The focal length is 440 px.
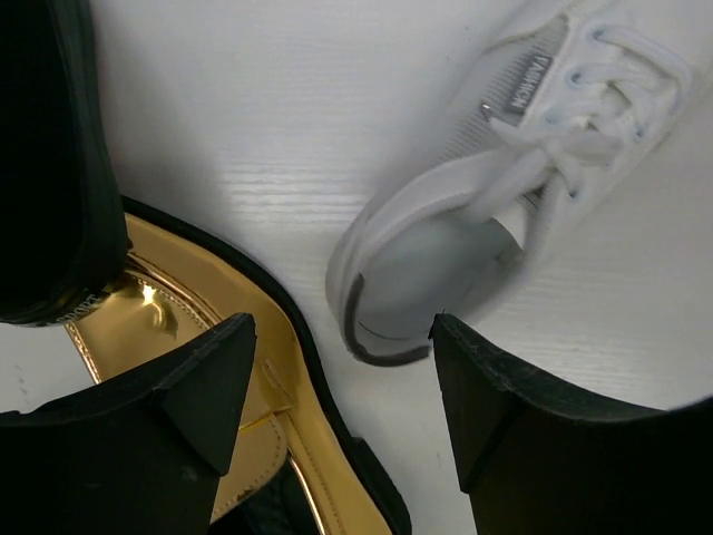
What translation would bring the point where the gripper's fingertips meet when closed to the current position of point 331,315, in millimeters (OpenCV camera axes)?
(-10, 8, 100)

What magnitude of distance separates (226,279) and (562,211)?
160 mm

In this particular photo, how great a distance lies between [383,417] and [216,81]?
210 mm

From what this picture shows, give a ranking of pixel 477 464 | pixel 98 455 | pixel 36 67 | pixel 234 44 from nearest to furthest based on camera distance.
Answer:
1. pixel 98 455
2. pixel 477 464
3. pixel 36 67
4. pixel 234 44

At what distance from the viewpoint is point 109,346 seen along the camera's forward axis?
215 millimetres

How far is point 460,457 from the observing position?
0.111 m

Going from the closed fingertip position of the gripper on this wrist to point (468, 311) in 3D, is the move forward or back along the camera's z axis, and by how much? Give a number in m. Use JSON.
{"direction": "forward", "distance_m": 0.027}

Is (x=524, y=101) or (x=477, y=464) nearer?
(x=477, y=464)

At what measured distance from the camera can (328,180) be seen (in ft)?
0.775

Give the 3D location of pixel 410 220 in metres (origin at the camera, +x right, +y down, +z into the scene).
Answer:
(0.020, -0.021, 0.171)

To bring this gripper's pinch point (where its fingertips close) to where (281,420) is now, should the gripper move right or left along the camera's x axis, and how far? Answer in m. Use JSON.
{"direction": "left", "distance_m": 0.029}

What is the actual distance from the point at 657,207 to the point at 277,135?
0.204 m

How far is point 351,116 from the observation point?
229 mm

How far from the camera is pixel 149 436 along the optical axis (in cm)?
7.6

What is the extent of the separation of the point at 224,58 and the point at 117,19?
61 mm

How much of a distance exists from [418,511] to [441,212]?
19.3cm

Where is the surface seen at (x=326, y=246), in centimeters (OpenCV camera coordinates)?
(-1.8, -1.5, 24.3)

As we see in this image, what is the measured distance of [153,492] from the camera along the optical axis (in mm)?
78

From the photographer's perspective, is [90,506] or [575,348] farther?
[575,348]

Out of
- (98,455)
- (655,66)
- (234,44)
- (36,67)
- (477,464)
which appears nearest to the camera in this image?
(98,455)

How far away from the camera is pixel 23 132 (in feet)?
0.597

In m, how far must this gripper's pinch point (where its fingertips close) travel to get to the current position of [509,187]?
0.076

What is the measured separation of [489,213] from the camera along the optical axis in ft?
0.533

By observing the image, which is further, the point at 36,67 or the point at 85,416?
the point at 36,67

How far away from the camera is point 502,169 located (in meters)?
0.155

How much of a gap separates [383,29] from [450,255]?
0.408ft

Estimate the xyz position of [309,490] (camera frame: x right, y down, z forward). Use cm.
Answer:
(-2.2, 9.3, 18.6)
